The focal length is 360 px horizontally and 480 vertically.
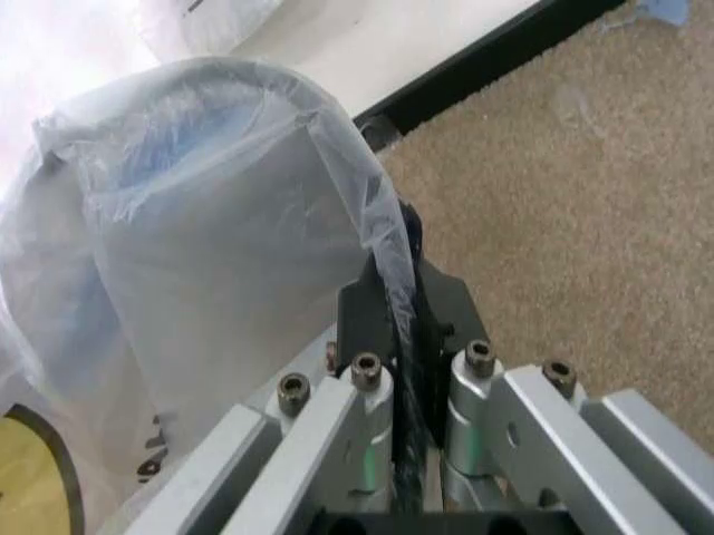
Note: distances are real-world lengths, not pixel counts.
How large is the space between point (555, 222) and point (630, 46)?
7.10 inches

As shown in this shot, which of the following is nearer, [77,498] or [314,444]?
[314,444]

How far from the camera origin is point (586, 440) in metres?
0.063

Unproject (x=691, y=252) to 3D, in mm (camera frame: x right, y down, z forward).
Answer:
(280, -12, 294)

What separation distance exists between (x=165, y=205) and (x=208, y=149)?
2.6cm

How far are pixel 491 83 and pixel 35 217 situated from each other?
18.32 inches

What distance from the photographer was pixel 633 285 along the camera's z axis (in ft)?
1.003

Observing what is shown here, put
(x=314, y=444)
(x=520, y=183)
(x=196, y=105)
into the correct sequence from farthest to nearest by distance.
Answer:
(x=520, y=183), (x=196, y=105), (x=314, y=444)

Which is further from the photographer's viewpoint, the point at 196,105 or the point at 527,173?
the point at 527,173

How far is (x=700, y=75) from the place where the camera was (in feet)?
1.130

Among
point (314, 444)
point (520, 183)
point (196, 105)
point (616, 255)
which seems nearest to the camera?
point (314, 444)

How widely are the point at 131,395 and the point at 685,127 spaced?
47.3cm

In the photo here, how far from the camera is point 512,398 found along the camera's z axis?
74 mm

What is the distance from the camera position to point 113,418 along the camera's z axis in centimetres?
17.6

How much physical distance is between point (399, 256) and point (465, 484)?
0.167 feet

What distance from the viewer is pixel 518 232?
0.377 metres

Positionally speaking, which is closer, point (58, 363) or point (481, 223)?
point (58, 363)

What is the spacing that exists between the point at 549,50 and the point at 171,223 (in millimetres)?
464

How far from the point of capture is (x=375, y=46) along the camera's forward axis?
417mm

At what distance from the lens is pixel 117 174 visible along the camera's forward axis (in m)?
0.155

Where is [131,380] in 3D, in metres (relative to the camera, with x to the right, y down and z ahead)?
(-0.111, 0.041, 0.180)

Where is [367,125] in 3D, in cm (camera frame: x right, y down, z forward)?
(1.9, -14.3, 46.8)

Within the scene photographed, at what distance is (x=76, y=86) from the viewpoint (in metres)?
0.402
